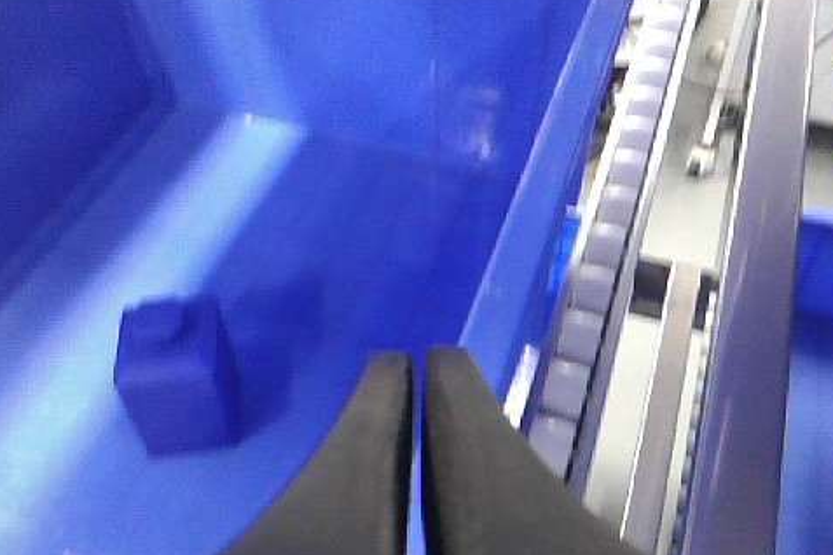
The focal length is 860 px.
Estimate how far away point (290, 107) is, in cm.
60.7
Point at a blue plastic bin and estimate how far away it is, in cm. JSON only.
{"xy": [309, 114], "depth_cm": 60.4}
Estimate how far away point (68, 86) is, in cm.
54.9
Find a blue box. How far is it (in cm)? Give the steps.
Pixel: (173, 367)
Edge pixels: (116, 383), (234, 366)
Apparent span = sqrt((234 - 116)**2 + (383 - 366)**2) = 119 px
True span ~ 5.7 cm
Depth = focal length * true span / apparent span = 860 * 5.7 / 119 = 41.2 cm
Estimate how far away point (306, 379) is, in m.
0.468
